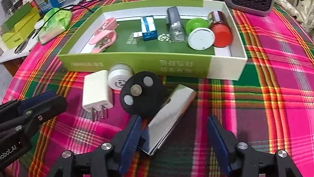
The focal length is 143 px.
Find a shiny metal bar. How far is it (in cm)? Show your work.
Pixel: (171, 119)
Edge pixels: (157, 112), (174, 124)
Apparent size = √((174 - 157)² + (124 - 112)²) = 21 px
Physical size ≈ 1.8 cm
Depth = focal length · physical size / apparent size = 143 · 1.8 / 21 = 12.3 cm
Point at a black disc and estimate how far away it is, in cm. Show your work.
Pixel: (142, 95)
Edge pixels: (128, 114), (157, 76)
Apparent size = √((157 - 128)² + (114 - 76)²) = 48 px
Physical size ≈ 4.4 cm
Depth = focal length · physical size / apparent size = 143 · 4.4 / 48 = 13.1 cm
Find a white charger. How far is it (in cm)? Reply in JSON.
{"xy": [97, 94], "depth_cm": 12.9}
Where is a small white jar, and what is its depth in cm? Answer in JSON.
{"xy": [119, 76], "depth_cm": 13.4}
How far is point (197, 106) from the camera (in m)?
0.137
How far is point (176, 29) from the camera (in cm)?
17.8
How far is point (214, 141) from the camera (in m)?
0.095
